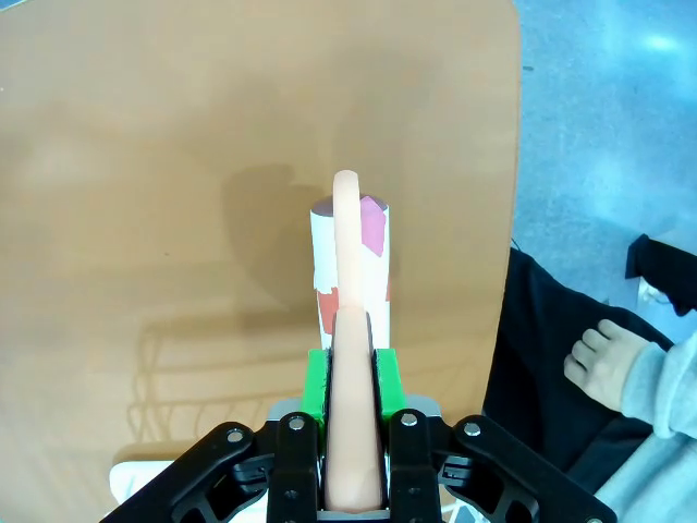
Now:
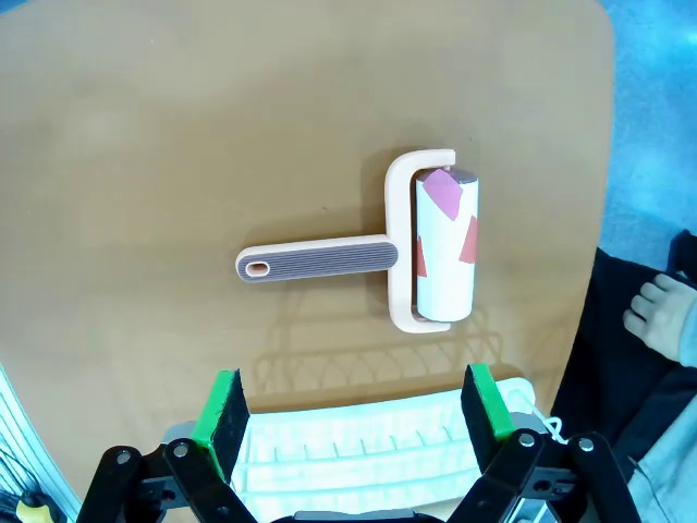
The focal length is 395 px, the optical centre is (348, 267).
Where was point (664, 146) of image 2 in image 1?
[618, 151]
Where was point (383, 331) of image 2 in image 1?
[253, 380]
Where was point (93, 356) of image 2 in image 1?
out of view
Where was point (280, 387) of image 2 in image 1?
[157, 436]
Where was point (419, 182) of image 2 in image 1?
moved
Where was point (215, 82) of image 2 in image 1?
[54, 124]
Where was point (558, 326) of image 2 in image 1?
[467, 365]
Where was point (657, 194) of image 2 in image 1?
[612, 201]
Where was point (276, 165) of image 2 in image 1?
[114, 208]
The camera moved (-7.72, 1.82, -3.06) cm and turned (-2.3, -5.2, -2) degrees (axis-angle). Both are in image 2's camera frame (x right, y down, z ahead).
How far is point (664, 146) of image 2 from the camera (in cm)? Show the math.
Match in image 1: (618, 151)
Lens distortion: too large to triangulate
Depth ≈ 115.5 cm
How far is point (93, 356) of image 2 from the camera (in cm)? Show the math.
Match in image 1: out of view, so can't triangulate
Depth ≈ 29.3 cm
